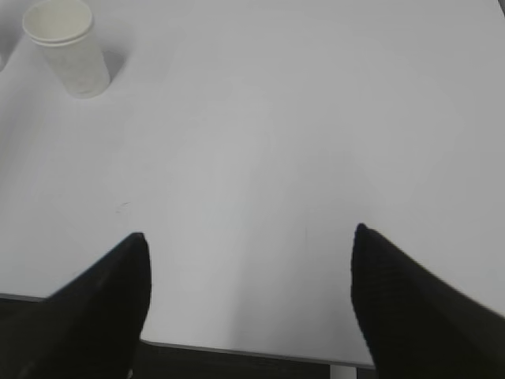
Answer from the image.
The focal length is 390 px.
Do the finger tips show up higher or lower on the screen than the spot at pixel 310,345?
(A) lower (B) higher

B

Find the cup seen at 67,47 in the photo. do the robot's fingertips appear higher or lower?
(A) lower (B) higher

A

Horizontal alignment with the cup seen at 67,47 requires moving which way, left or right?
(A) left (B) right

A

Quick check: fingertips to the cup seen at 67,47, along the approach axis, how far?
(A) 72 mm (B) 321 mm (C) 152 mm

B

